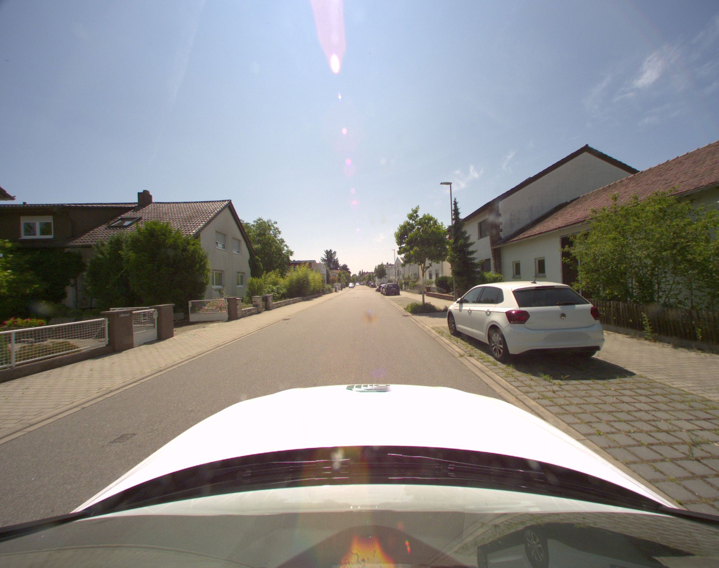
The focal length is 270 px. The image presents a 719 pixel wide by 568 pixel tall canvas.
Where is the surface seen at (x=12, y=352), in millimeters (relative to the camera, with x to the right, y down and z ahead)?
(-7600, 1497, 5807)

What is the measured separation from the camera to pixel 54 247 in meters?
14.8

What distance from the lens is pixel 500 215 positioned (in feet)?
59.1

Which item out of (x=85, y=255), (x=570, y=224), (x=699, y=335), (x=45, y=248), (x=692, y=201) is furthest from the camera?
(x=85, y=255)

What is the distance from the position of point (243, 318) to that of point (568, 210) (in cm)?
1758

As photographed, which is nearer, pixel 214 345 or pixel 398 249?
pixel 214 345

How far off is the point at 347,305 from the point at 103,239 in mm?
14674

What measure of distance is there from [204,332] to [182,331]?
1365 millimetres

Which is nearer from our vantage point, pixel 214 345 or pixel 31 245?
pixel 214 345

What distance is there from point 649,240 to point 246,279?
2532cm

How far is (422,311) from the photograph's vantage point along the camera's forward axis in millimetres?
13178

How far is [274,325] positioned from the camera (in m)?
10.8

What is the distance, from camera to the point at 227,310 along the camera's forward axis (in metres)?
12.5

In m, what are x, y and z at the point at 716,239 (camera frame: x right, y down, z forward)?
(6.97, -0.84, 5.32)

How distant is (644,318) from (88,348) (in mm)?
13925

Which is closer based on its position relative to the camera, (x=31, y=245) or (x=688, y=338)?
(x=688, y=338)

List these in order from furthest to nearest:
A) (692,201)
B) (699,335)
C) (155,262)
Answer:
(155,262), (692,201), (699,335)

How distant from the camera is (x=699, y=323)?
5.04 meters

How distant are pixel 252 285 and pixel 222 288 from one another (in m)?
2.20

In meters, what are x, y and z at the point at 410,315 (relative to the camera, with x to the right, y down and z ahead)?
(2.05, 1.48, 12.09)

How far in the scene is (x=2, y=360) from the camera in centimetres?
475

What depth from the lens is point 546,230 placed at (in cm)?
1262

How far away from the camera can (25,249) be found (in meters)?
14.6
